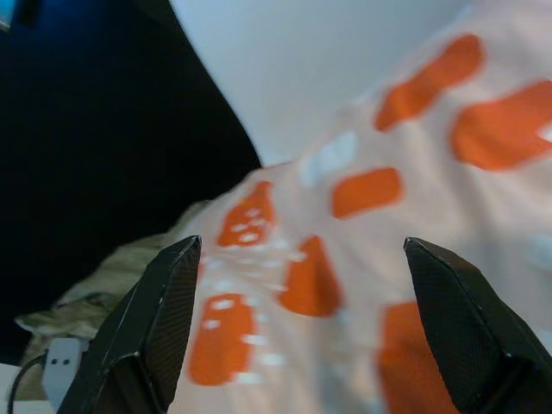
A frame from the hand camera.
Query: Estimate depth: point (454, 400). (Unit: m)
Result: 0.083 m
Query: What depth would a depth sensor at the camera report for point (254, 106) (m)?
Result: 0.522 m
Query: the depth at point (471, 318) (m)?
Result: 0.077 m
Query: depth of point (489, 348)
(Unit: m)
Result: 0.071 m
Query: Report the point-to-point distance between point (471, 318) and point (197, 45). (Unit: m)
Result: 0.503 m
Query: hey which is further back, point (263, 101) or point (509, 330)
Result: point (263, 101)
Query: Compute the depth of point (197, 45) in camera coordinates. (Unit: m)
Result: 0.488 m
